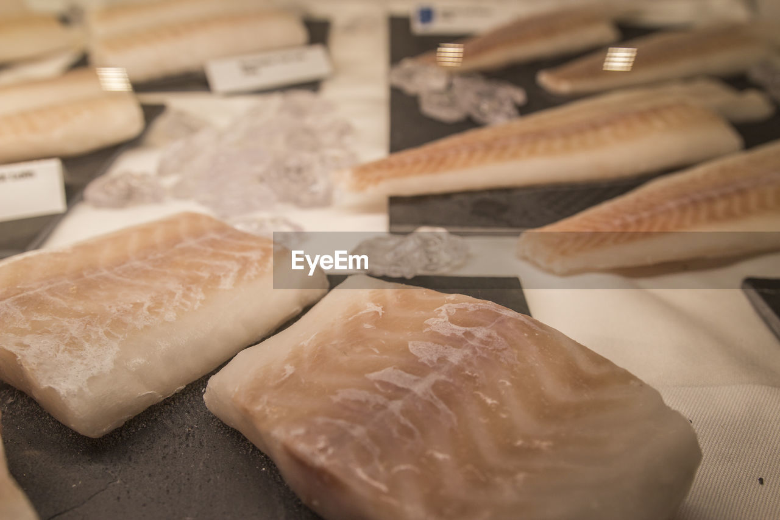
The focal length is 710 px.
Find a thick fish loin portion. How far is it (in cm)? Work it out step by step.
Location: (549, 150)
Opposite edges: (337, 181), (727, 125)
Span in the image = √((727 - 337)² + (181 - 125)²) = 394 px
Physical span ≈ 23.1 cm
Distance = focal length · physical span / span in the image = 710 · 23.1 / 394 = 41.6 cm
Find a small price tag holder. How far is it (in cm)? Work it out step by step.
Location: (269, 69)
Opposite edges: (208, 78), (330, 61)
Span in the image = √((330 - 208)² + (78 - 61)²) = 123 px
Physical span ≈ 8.9 cm
Distance = focal length · physical span / span in the image = 710 · 8.9 / 123 = 51.4 cm
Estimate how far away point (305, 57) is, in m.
0.521
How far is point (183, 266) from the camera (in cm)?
32.6
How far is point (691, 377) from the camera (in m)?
0.314
